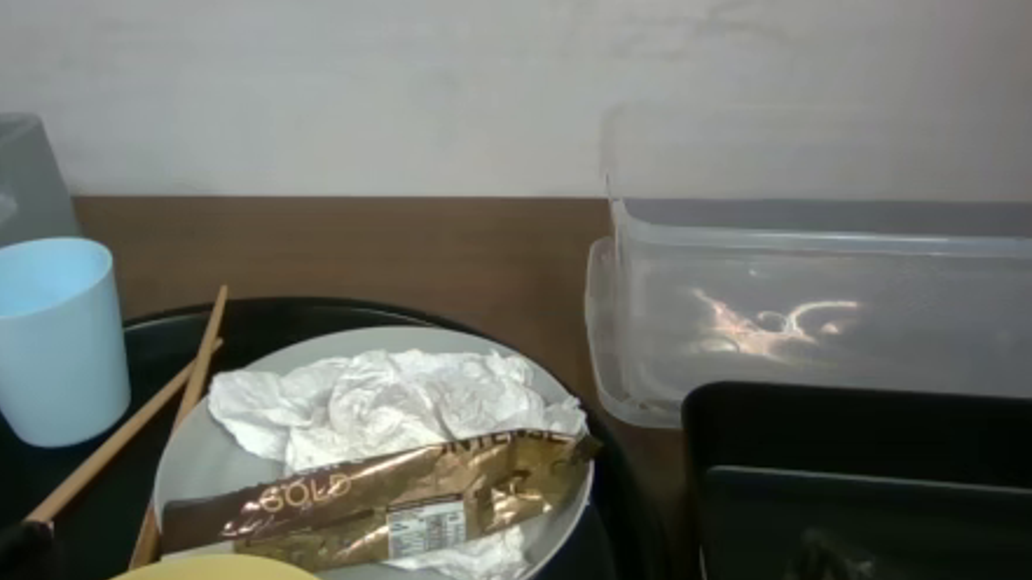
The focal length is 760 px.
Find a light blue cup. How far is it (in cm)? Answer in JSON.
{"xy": [43, 333], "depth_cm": 33.1}
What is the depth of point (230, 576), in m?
0.242
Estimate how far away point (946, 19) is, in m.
0.515
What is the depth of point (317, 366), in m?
0.400
